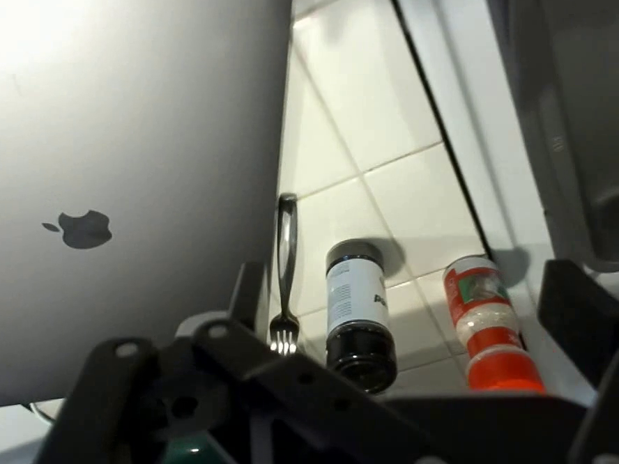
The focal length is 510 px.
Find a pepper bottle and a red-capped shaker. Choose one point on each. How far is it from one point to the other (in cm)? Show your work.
Pepper bottle: at (357, 297), depth ≈ 35.3 cm
Red-capped shaker: at (489, 325), depth ≈ 35.3 cm
Offset across the image ≈ 9.3 cm
Depth offset = 35.3 − 35.3 = 0.0 cm
Straight-line distance = √(offset across the image² + depth offset²) = √(9.3² + 0.0²) = 9.3 cm
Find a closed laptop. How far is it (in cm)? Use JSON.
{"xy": [160, 171], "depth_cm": 31.1}
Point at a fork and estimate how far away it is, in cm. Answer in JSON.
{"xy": [287, 255], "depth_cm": 39.5}
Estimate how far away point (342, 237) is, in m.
0.391
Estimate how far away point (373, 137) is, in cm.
33.6
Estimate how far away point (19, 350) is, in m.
0.373
